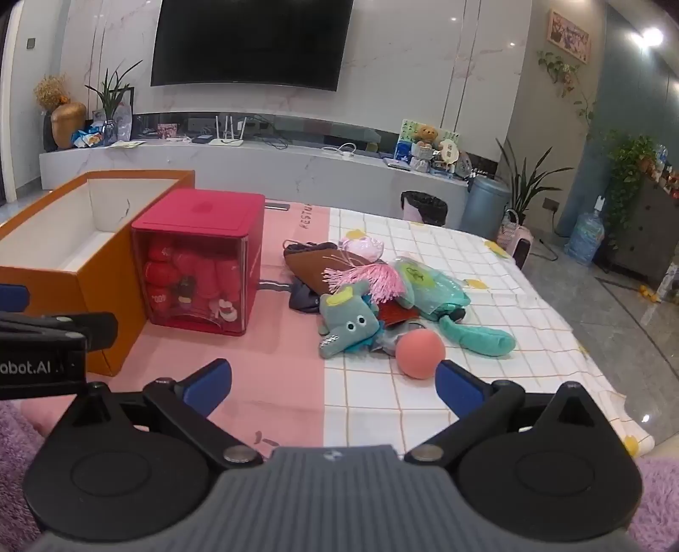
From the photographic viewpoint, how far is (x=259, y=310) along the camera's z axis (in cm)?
36.5

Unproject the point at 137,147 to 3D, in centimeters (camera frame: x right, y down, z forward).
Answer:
(-120.6, -86.0, 154.1)

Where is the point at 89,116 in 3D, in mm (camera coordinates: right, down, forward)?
(-1811, -1268, 1565)

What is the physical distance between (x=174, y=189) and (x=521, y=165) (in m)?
2.249

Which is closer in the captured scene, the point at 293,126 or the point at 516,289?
the point at 516,289

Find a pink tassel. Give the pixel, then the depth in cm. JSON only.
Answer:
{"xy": [365, 276], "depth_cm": 38.8}

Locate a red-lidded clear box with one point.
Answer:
(200, 272)

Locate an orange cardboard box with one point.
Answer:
[102,306]

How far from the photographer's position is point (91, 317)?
0.123 metres

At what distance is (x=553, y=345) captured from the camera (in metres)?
0.392

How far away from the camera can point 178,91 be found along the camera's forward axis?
1.577 m

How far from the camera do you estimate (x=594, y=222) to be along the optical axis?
181.9 centimetres

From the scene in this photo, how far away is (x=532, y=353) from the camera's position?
370 millimetres

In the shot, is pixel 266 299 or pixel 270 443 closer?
pixel 270 443

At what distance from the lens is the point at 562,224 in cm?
208.4

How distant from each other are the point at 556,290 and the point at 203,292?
5.996ft

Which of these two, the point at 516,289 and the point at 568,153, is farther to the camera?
the point at 568,153

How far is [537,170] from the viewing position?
1.830 m

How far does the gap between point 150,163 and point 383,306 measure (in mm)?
1885

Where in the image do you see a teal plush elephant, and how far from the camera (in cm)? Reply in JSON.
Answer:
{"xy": [350, 325], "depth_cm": 32.7}

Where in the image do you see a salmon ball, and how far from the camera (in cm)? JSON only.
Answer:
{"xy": [420, 355], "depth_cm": 30.5}

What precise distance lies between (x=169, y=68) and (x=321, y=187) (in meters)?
1.261
